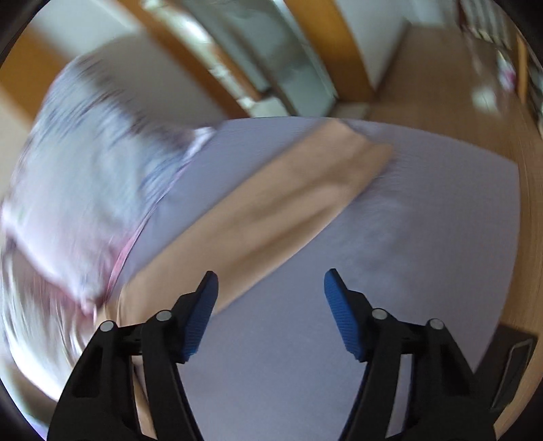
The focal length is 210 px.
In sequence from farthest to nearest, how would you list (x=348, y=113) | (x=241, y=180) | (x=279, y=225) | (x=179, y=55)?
(x=348, y=113) > (x=179, y=55) > (x=241, y=180) > (x=279, y=225)

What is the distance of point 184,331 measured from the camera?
68 mm

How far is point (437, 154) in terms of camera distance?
130 mm

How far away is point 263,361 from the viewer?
0.434ft

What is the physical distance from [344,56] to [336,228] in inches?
44.96

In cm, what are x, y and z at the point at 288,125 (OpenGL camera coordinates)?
(2.3, 12.7, -25.9)

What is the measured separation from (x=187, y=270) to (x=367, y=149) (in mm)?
226

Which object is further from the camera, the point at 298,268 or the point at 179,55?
the point at 179,55

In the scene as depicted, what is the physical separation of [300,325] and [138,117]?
14.74 inches

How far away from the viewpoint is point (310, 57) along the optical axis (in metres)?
0.96

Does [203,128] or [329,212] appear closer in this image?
[329,212]

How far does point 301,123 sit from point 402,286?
21.8 centimetres

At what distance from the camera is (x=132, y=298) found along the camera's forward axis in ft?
0.86

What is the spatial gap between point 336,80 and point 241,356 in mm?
1326

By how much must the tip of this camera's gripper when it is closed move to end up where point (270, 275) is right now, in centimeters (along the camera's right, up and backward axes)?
(-0.1, -0.8, -3.6)

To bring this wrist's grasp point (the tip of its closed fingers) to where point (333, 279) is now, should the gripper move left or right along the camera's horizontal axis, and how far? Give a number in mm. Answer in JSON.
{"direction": "right", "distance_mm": 30}

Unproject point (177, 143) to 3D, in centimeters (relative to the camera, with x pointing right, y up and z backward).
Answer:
(-17.2, 14.2, -33.9)

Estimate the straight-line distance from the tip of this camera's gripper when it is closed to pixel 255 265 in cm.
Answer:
5.0

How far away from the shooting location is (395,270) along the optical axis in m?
0.12

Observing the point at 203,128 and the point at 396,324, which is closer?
the point at 396,324

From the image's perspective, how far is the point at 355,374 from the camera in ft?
0.32

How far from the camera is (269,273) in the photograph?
0.17 metres

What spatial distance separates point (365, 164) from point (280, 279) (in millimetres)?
121

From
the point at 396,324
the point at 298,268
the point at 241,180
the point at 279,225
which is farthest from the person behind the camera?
the point at 241,180

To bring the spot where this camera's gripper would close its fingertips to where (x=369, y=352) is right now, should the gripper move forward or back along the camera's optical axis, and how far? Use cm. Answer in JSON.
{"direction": "back", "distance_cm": 7.0}

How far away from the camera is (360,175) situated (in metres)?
0.16

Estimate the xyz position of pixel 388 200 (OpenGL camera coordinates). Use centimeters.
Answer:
(8.9, 1.5, -14.1)
